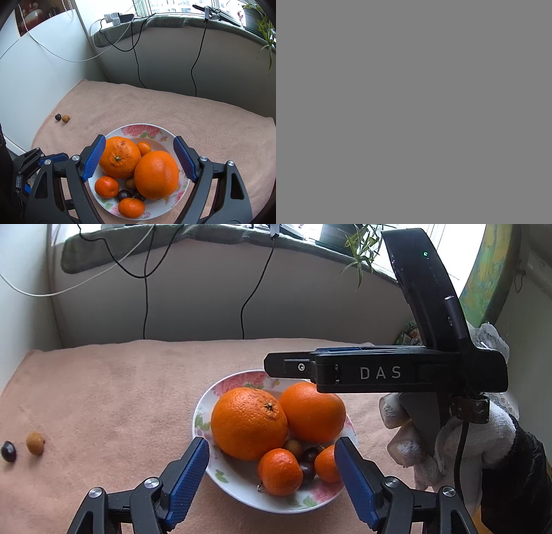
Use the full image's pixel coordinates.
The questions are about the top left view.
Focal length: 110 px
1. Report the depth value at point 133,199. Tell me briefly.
Point 133,199 appears at a camera distance of 0.108 m.
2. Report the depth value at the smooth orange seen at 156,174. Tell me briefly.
The smooth orange seen at 156,174 appears at a camera distance of 0.106 m.
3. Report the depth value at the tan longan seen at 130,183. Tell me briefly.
The tan longan seen at 130,183 appears at a camera distance of 0.138 m.
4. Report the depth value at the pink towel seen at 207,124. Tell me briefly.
The pink towel seen at 207,124 appears at a camera distance of 0.195 m.
